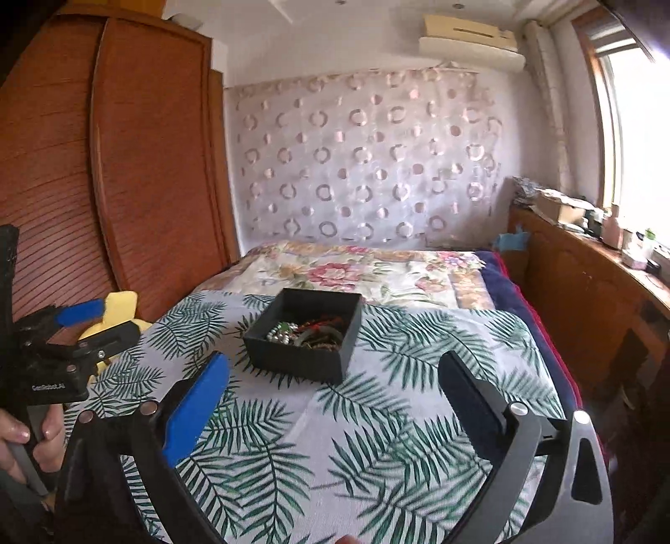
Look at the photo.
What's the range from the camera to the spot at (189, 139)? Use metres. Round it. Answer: The spot at (189, 139) sits about 1.01 metres away.
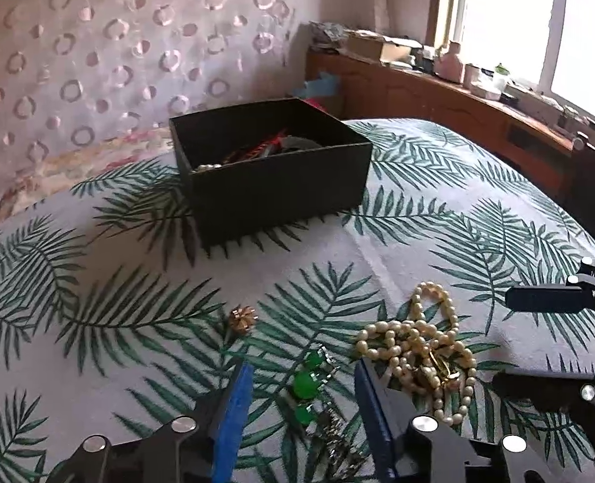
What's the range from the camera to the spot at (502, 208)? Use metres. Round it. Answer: The spot at (502, 208) sits about 0.27 metres away.
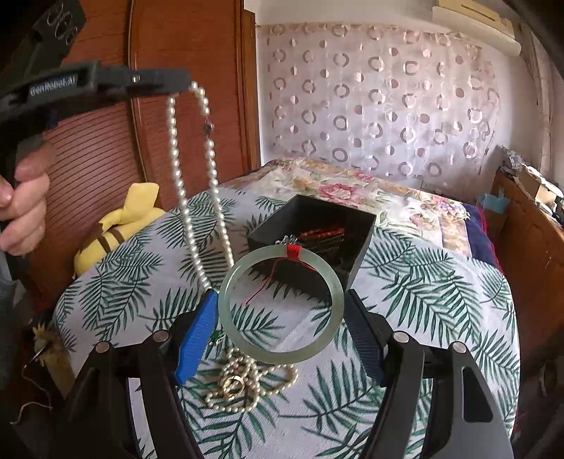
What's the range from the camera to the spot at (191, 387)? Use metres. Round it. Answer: The spot at (191, 387) sits about 0.16 metres away.
